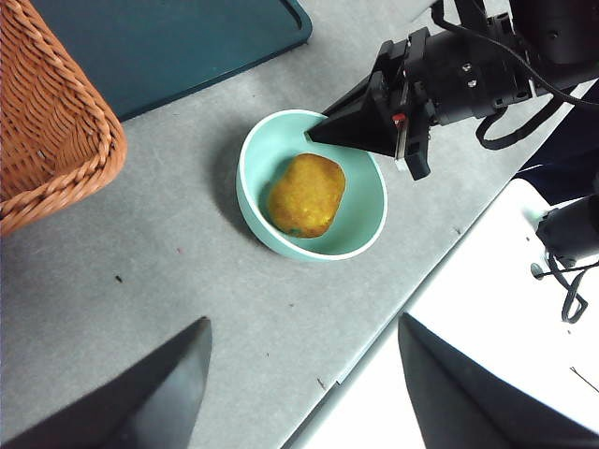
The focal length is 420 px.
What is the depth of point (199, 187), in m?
0.326
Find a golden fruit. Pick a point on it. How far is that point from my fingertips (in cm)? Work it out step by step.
Where the fingertips would meet: at (310, 327), depth ≈ 12.3 cm
Golden fruit: at (307, 195), depth ≈ 31.1 cm
Forward = object depth - fingertip depth = 31.1 - 12.3 = 18.8 cm
Right of the fingertips ≈ 0.0 cm
Down from the fingertips ≈ -5.2 cm
Distance = sqrt(forward^2 + right^2 + down^2) = sqrt(18.8^2 + 0.0^2 + (-5.2)^2) = 19.5 cm
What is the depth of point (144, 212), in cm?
30.0
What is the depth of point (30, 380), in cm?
23.7
